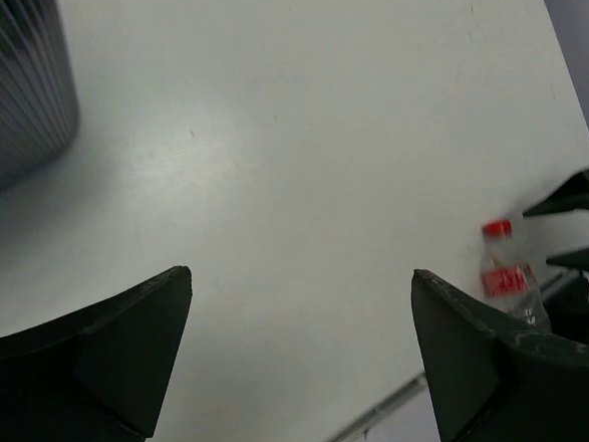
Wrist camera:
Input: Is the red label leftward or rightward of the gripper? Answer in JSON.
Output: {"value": "right"}
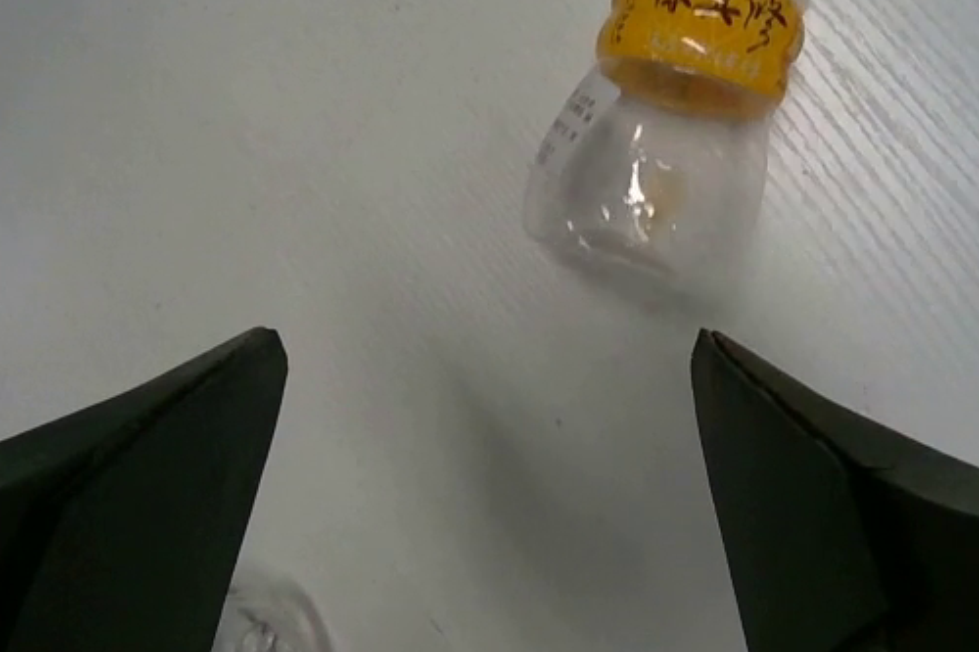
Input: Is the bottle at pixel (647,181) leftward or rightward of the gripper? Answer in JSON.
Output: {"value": "right"}
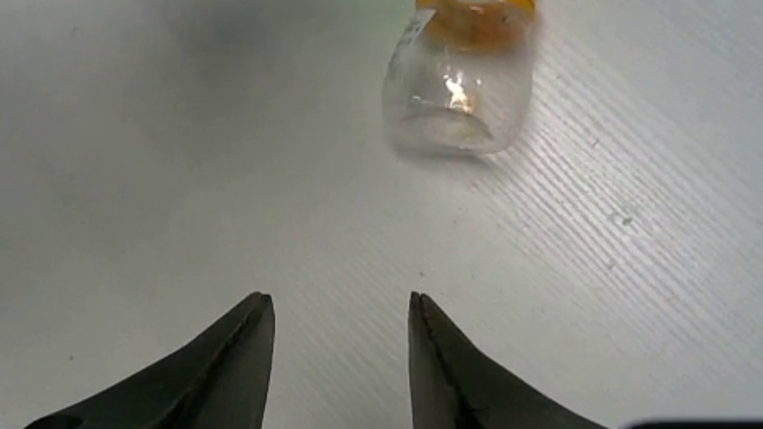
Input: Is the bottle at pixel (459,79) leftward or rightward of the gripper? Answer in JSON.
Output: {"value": "right"}
